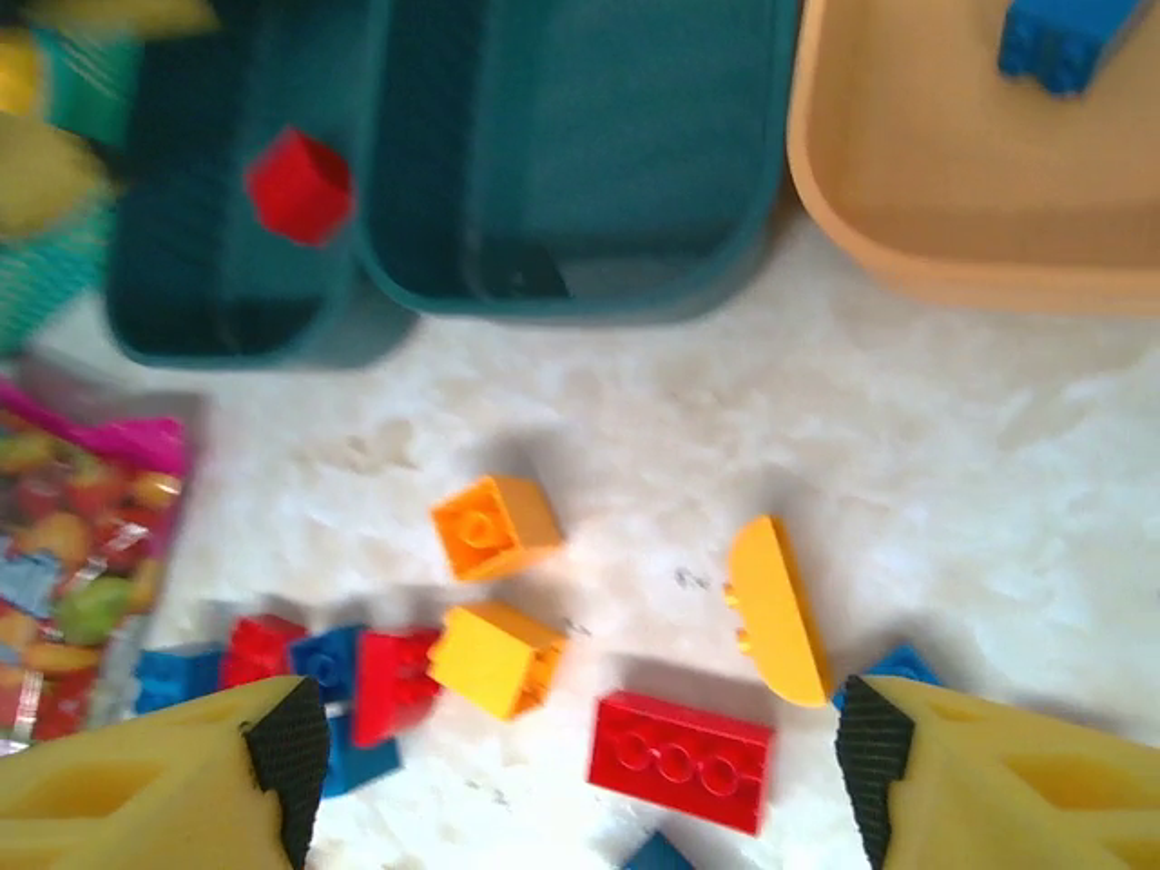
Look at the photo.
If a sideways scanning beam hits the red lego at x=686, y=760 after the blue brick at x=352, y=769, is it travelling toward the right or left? Right
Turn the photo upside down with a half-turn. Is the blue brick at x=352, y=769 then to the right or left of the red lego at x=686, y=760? Right
